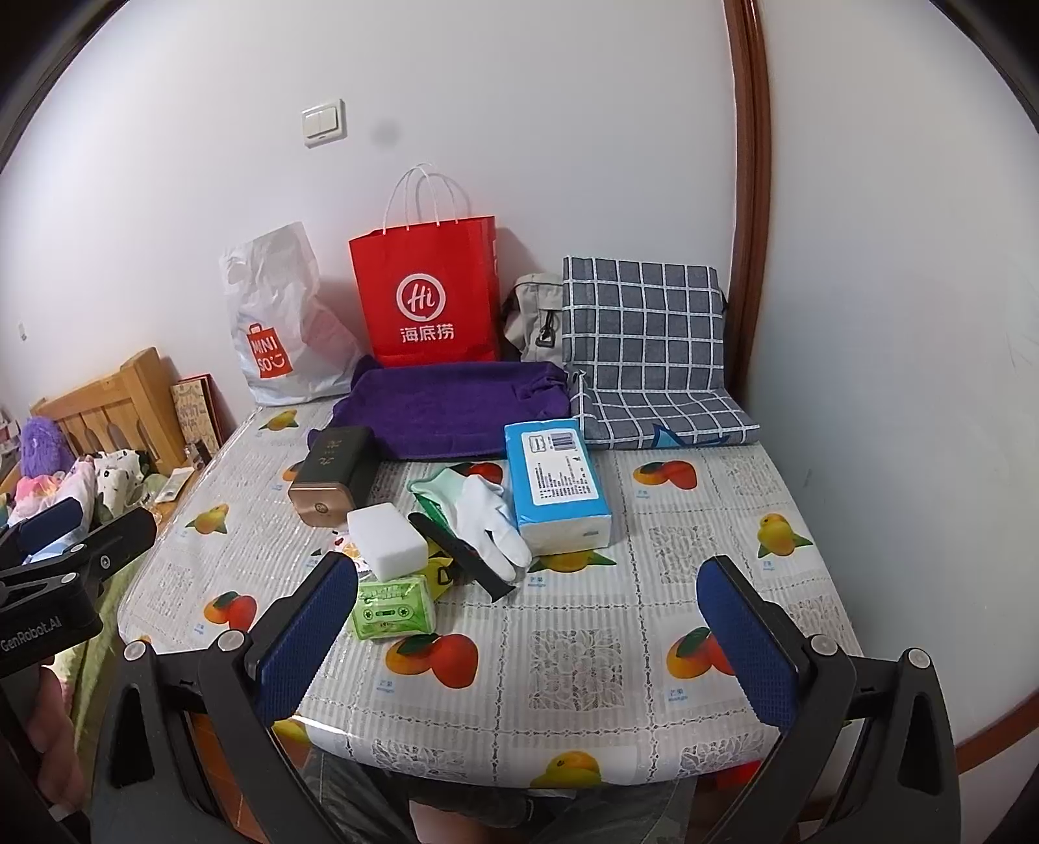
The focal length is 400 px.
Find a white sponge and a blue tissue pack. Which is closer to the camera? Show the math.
White sponge: at (388, 541), depth ≈ 32.9 cm
Blue tissue pack: at (556, 484), depth ≈ 39.7 cm
Compare the depths: 32.9 < 39.7
Closer to the camera: white sponge
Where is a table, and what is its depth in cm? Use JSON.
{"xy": [712, 546], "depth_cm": 39.2}
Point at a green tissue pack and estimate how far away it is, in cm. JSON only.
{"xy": [391, 609], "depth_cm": 30.6}
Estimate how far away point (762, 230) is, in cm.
59.1
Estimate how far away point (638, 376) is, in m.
0.608
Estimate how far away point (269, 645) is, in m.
0.062
